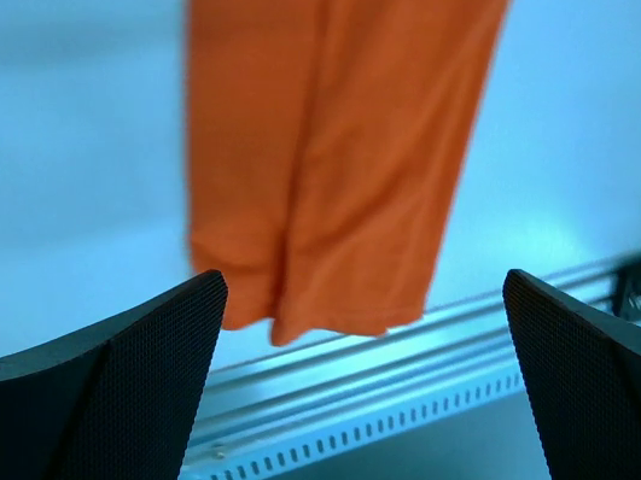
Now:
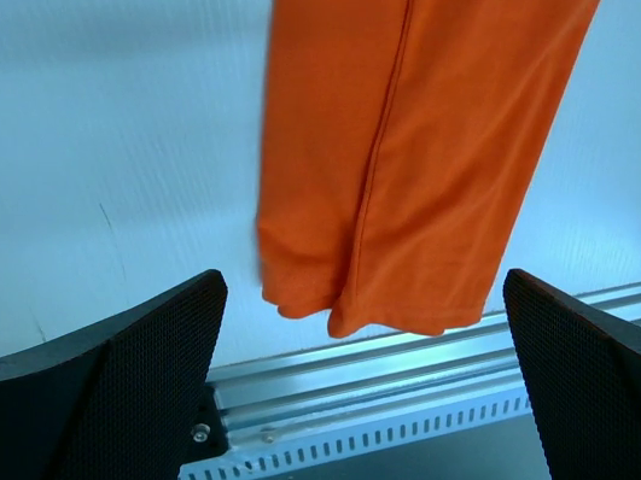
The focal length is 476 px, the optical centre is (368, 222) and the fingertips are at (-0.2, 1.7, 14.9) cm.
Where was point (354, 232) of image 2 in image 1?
[287, 240]
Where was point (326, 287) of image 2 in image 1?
[265, 296]
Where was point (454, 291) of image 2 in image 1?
[394, 290]
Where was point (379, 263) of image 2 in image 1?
[316, 269]
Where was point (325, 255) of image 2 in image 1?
[261, 264]
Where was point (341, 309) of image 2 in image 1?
[281, 317]
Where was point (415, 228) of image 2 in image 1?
[349, 231]
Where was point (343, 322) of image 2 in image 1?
[284, 330]
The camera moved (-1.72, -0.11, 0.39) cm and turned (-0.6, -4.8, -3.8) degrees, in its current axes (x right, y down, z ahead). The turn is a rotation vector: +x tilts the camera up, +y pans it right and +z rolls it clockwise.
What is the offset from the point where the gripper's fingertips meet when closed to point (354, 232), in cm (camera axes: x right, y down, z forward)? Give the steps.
Same point in image 1: (287, 240)
Lens distortion: small
Without the rotation = (287, 240) rotated by (0.6, 4.8, 3.8) degrees = (327, 231)
Disparity in x = 327 - 354 = -27 px
Pixels from centre = 327 - 368 = -41 px
Depth = (focal length * move right - pixels from centre * move ahead) / disparity = (476 * (-1.72) - (-41) * 0.39) / (-27) = (-818.72 - (-15.99)) / (-27) = -802.73 / (-27) = 29.7 cm
Right of the camera = (x - centre x) * depth / focal length = (354 - 368) * 29.7 / 476 = -0.9 cm
Down from the camera = (y - centre y) * depth / focal length = (232 - 222) * 29.7 / 476 = 0.6 cm
From the fingertips = (right, down, depth) - fingertips = (-0.9, 0.6, 29.7) - (-0.2, 1.7, 14.9) = (-0.7, -1.1, 14.8) cm
Would closing now pinch that exact spot? no
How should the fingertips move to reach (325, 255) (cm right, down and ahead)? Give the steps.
Same point in image 1: (261, 264)
Lens distortion: small
Without the rotation = (261, 264) rotated by (0.6, 4.8, 3.8) degrees = (300, 253)
Disparity in x = 300 - 325 = -25 px
Pixels from centre = 300 - 368 = -68 px
Depth = (focal length * move right - pixels from centre * move ahead) / disparity = (476 * (-1.72) - (-68) * 0.39) / (-25) = (-818.72 - (-26.52)) / (-25) = -792.2 / (-25) = 31.7 cm
Right of the camera = (x - centre x) * depth / focal length = (325 - 368) * 31.7 / 476 = -2.9 cm
Down from the camera = (y - centre y) * depth / focal length = (255 - 222) * 31.7 / 476 = 2.2 cm
From the fingertips = (right, down, depth) - fingertips = (-2.9, 2.2, 31.7) - (-0.2, 1.7, 14.9) = (-2.7, 0.5, 16.8) cm
Would closing now pinch that exact spot? no
